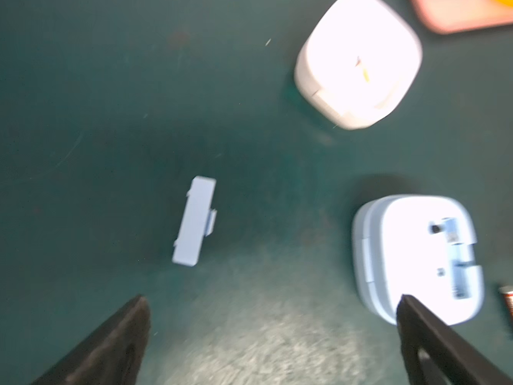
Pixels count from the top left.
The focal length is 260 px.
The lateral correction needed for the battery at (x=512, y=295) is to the right.
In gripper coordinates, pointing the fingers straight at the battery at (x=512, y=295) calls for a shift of 23 centimetres to the right and 12 centimetres down.
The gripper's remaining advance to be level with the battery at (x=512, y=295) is 11 centimetres.
